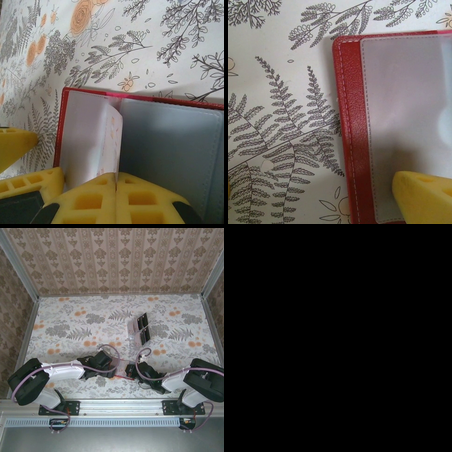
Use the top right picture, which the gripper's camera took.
### to reach the red stitched folding wallet at column 349, row 116 do the jaws go right? Reply YES or NO.
YES

